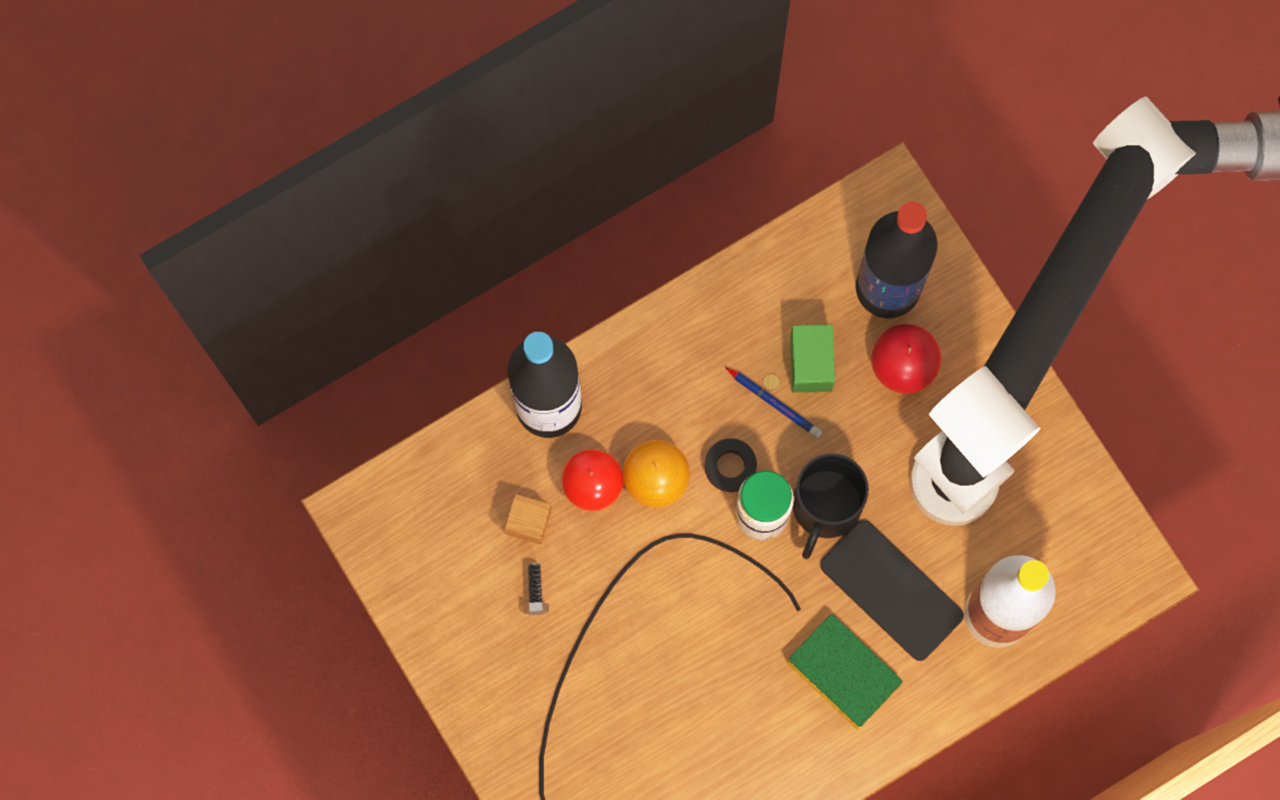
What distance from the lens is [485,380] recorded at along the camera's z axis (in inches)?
148.54

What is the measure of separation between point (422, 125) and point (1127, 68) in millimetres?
1264

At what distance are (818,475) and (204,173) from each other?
115.6 cm

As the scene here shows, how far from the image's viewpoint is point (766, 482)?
2.994 m

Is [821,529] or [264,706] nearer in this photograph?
[821,529]

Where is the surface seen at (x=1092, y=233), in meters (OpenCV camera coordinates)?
(0.467, -0.172, 2.831)

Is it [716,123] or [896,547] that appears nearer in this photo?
[896,547]

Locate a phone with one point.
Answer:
(892, 590)

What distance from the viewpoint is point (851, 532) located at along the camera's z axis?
310.1 centimetres

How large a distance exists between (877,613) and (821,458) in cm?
19.3

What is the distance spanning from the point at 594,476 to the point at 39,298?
1.101 metres

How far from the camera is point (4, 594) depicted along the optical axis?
371.4cm

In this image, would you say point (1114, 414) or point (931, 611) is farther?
point (1114, 414)

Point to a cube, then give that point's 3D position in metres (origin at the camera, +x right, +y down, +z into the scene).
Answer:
[528, 519], at (-0.125, 0.134, 3.071)

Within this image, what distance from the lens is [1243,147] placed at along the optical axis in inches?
114.91

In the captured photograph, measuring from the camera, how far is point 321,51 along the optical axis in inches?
152.48

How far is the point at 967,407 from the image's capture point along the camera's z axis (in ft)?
8.848

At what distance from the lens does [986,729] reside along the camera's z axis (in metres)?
3.670

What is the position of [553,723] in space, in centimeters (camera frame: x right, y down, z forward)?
(-9.7, 36.2, 306.5)
